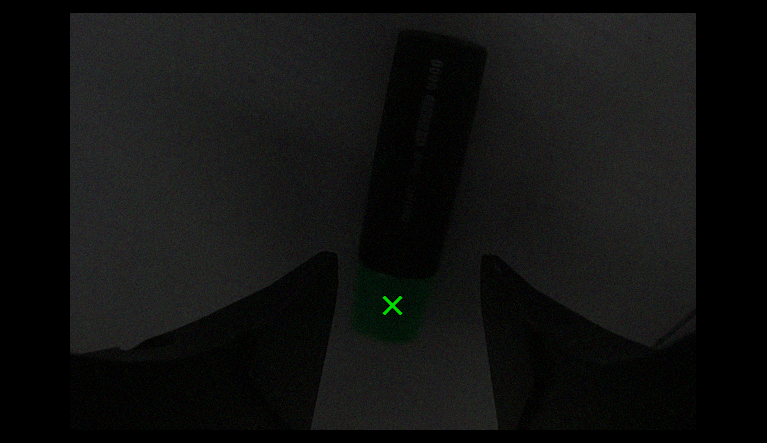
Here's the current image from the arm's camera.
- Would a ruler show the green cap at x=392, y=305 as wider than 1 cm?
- yes
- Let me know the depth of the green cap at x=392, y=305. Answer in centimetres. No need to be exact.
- approximately 15 cm
